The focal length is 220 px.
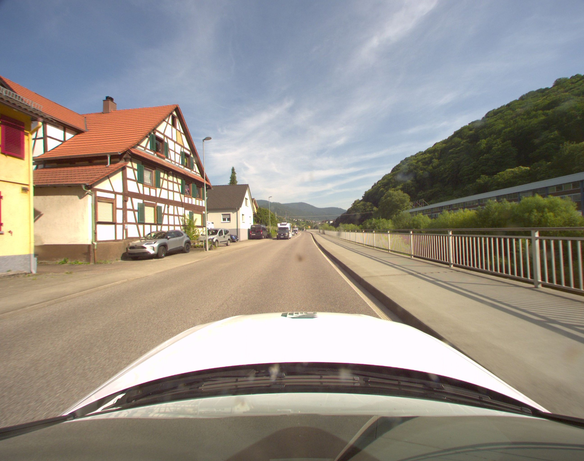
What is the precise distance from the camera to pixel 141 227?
1369cm

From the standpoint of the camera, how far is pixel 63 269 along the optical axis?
9.52 m

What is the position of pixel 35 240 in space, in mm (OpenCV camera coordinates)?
(-9305, 386, 7813)

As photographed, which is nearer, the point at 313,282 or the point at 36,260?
the point at 313,282

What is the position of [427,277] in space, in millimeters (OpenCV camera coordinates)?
(3460, 1252, 5735)

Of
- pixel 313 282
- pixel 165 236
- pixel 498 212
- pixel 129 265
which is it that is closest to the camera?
pixel 313 282

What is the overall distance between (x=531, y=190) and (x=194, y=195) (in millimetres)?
73072

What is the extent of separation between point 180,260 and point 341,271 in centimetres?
844

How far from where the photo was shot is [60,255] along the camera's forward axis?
1074 centimetres

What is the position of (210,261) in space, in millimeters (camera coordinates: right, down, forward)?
(-4441, 1649, 11360)

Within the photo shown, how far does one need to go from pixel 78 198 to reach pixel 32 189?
309 cm

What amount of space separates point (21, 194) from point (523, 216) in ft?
163

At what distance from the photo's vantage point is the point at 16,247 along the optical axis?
7382 millimetres

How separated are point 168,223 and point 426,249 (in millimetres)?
16353

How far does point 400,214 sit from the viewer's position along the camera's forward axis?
226 feet

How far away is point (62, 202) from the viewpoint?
10.7 metres

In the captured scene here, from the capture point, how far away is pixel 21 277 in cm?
719

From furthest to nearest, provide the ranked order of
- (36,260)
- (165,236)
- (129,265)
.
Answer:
(165,236) → (129,265) → (36,260)

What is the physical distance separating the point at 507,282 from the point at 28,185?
1462 centimetres

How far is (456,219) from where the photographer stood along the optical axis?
4338 centimetres

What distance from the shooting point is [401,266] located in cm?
742

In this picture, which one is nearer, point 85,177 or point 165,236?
point 85,177
